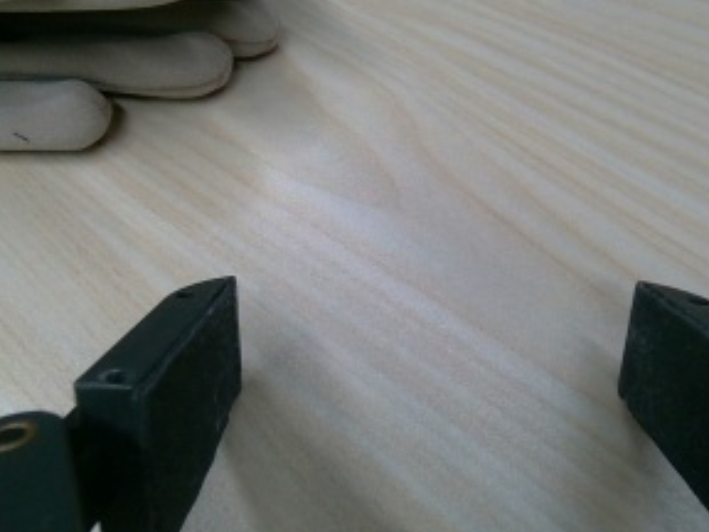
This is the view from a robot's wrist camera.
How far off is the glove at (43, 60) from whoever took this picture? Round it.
Approx. 14 cm.
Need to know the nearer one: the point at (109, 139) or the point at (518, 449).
The point at (518, 449).
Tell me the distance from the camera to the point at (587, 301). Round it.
Approx. 11 cm.
